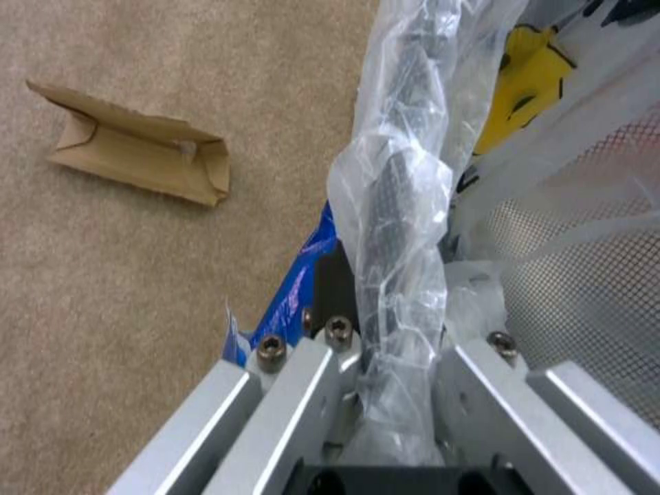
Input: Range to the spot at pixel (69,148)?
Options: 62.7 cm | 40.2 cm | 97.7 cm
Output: 40.2 cm
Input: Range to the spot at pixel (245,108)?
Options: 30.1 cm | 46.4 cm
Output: 46.4 cm
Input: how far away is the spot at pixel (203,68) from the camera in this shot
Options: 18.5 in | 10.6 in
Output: 18.5 in
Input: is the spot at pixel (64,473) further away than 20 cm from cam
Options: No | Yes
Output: Yes
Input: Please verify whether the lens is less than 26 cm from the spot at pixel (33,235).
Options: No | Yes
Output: No
